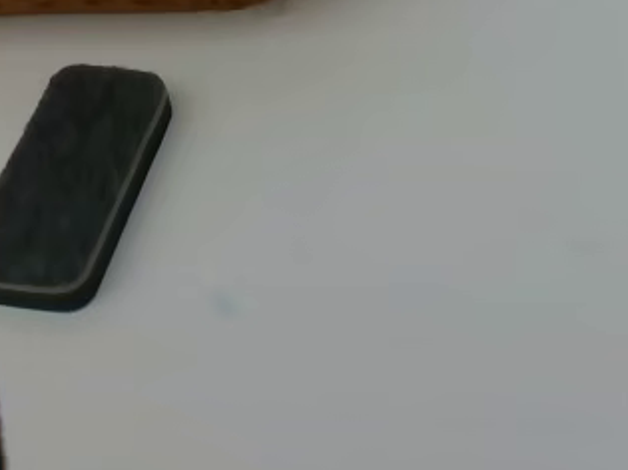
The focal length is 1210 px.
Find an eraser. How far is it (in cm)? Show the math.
Position in the image: (66, 184)
Endpoints: (9, 161), (128, 213)
Apparent span = √((128 - 9)² + (213 - 161)²) = 130 px
Real span ≈ 5.3 cm
Distance = focal length × real span / apparent span = 1210 × 5.3 / 130 = 49.3 cm
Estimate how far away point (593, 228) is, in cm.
46.4
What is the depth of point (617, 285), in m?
0.446
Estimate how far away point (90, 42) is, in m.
0.551
